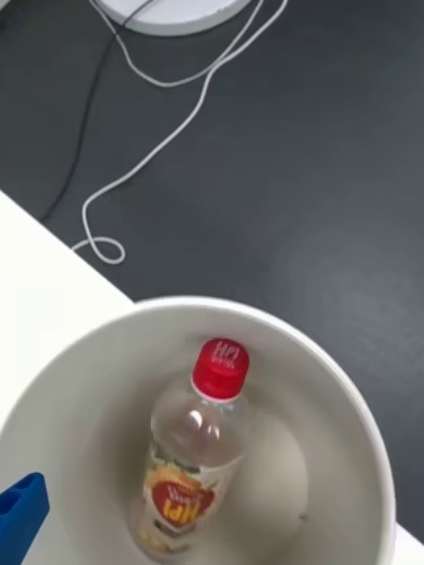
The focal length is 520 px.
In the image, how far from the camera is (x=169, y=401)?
0.349 metres

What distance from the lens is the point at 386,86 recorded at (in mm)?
1486

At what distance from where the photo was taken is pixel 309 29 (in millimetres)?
1595

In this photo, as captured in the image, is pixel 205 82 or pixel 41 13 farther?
pixel 41 13

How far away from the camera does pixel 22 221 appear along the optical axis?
586 mm

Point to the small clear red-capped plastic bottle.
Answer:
[189,460]

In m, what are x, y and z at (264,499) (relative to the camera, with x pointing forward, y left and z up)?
(0.443, -0.047, -0.194)

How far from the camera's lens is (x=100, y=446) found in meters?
0.369

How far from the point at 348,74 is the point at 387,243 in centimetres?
54.1

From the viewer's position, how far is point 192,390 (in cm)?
34.0

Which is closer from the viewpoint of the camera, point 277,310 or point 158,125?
point 277,310

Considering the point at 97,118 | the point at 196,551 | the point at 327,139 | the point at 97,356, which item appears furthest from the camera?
the point at 97,118

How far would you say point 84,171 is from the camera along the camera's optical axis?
149.8 centimetres

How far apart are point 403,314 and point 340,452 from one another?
1003 mm

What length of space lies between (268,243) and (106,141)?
1.846ft

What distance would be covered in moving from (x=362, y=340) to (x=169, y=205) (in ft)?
2.037

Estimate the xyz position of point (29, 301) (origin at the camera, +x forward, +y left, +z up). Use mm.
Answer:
(552, 190, -21)

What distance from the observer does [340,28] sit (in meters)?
1.583
